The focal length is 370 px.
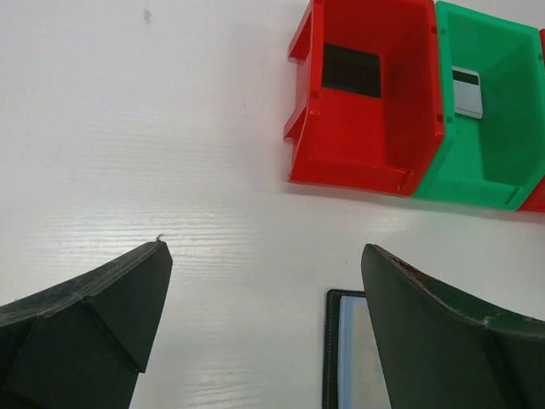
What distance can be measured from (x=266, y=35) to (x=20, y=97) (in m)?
0.235

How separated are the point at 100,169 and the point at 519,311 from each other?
433mm

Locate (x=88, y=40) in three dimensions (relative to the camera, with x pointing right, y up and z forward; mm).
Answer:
(-167, 150, 338)

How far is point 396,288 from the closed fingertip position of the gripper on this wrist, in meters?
0.060

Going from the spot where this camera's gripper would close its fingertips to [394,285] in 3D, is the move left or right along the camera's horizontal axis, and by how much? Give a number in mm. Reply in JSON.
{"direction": "right", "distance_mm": 38}

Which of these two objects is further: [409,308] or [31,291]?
[31,291]

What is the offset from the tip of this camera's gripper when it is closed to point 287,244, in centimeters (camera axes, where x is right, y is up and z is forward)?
(1.7, -1.9, 18.7)

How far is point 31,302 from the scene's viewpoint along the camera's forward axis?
8.4 centimetres

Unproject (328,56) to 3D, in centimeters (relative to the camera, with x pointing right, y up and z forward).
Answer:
(5.9, 15.5, 38.9)

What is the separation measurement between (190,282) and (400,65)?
0.292 meters

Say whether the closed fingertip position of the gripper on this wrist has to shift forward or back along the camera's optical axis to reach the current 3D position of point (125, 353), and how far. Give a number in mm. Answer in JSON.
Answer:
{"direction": "back", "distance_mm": 42}

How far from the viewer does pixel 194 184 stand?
32.9 cm

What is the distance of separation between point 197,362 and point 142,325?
19.7 centimetres

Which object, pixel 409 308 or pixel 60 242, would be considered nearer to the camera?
pixel 409 308

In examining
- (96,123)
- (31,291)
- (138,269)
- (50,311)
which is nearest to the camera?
(50,311)

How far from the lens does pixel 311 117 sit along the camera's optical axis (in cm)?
28.7

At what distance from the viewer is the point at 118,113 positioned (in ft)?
1.077

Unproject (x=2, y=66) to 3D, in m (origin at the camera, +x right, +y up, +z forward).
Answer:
(-0.230, 0.118, 0.314)

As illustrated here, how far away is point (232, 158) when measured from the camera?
1.127 ft

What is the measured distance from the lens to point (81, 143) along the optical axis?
1.032ft

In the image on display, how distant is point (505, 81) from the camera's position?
0.394 m

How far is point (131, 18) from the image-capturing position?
35.3 centimetres

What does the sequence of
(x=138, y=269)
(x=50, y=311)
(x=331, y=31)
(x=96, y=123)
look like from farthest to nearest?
(x=331, y=31) > (x=96, y=123) > (x=138, y=269) > (x=50, y=311)

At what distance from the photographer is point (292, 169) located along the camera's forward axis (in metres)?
0.316

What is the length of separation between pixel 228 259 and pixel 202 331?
0.205 ft

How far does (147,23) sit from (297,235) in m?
0.248

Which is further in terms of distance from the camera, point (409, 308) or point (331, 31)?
point (331, 31)
